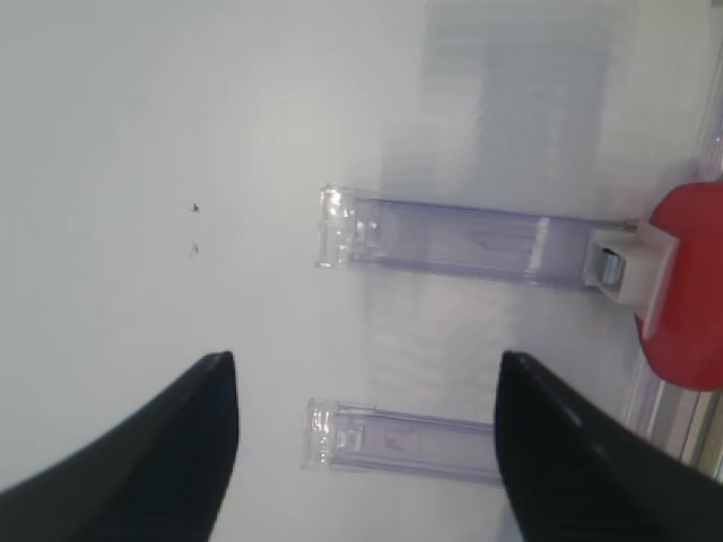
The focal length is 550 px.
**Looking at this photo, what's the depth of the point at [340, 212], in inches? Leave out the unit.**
10.4

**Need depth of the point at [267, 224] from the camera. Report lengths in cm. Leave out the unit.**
26.9

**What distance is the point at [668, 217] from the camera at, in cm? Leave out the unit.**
22.4

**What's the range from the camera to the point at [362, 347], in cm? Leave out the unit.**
28.3

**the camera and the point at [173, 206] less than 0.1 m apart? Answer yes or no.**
No.

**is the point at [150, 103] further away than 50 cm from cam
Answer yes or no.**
No.

